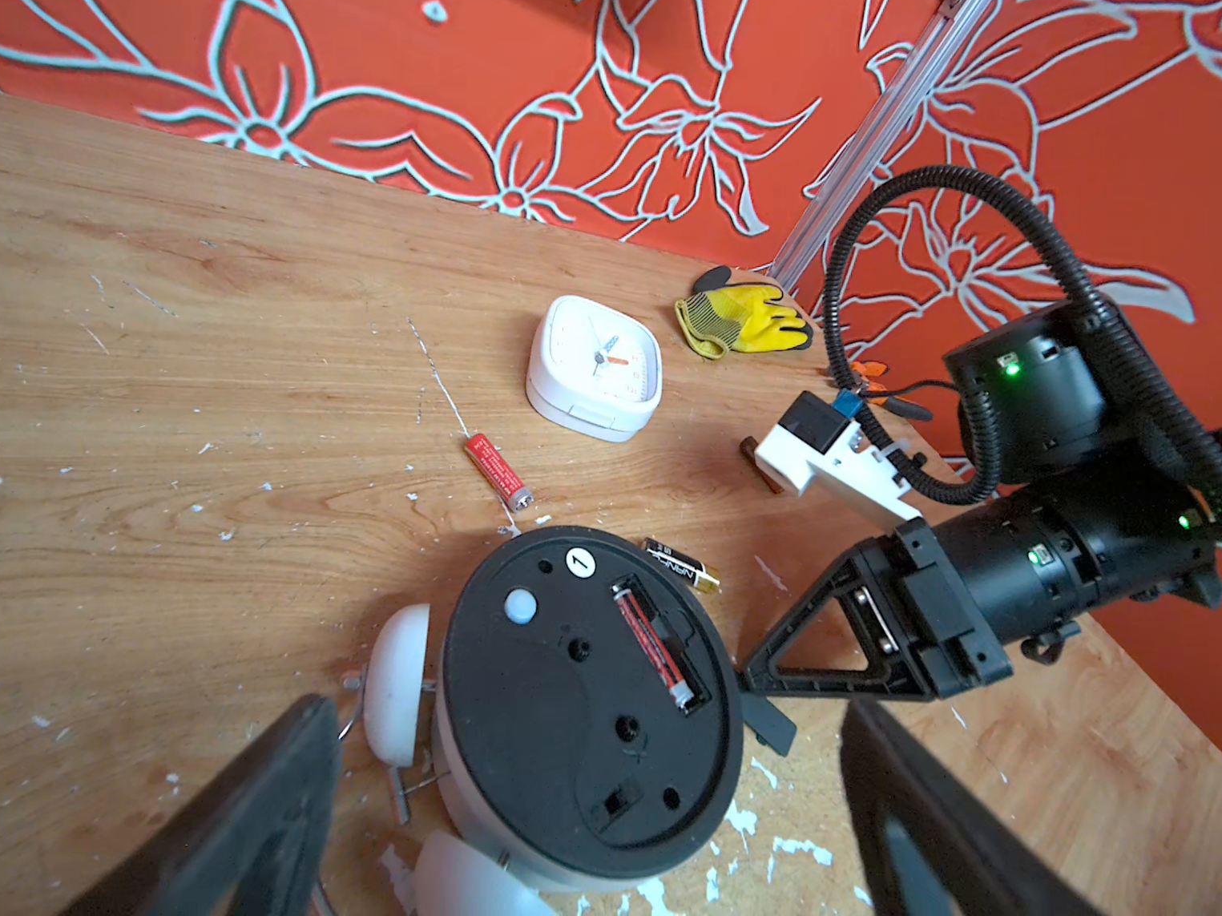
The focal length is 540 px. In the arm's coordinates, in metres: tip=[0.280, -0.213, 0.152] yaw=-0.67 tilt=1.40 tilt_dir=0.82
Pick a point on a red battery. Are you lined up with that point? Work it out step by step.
Red battery: pixel (490, 460)
Spot straight below the gripper: (457, 885)
Offset right in the picture ≈ -0.014 m, after correcting for the viewing angle (in raw pixels, the point is right of the landing spot)
Offset up in the picture ≈ 0.182 m
Picture right, in the arm's axes = (cos(yaw), sin(yaw)) = (cos(-0.67), sin(-0.67)) = (0.784, -0.621)
Picture up, in the arm's axes = (-sin(yaw), cos(yaw)) = (0.621, 0.784)
Move = offset right × picture right + offset up × picture up = -0.014 × (0.784, -0.621) + 0.182 × (0.621, 0.784) = (0.102, 0.151) m
New position = tip + move = (0.280, -0.213) + (0.102, 0.151) = (0.382, -0.062) m
Distance to move = √(0.102² + 0.151²) = 0.182 m
Lined up (within 0.02 m)? 0.182 ≥ 0.02, so no
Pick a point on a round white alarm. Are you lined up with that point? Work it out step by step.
Round white alarm: pixel (596, 360)
Spot straight below the gripper: (457, 885)
Offset right in the picture ≈ 0.039 m
Offset up in the picture ≈ 0.281 m
Picture right, in the arm's axes = (cos(yaw), sin(yaw)) = (cos(-0.67), sin(-0.67)) = (0.784, -0.621)
Picture up, in the arm's axes = (-sin(yaw), cos(yaw)) = (0.621, 0.784)
Move = offset right × picture right + offset up × picture up = 0.039 × (0.784, -0.621) + 0.281 × (0.621, 0.784) = (0.205, 0.196) m
New position = tip + move = (0.280, -0.213) + (0.205, 0.196) = (0.485, -0.017) m
Distance to move = √(0.205² + 0.196²) = 0.284 m
Lined up (within 0.02 m)? 0.284 ≥ 0.02, so no
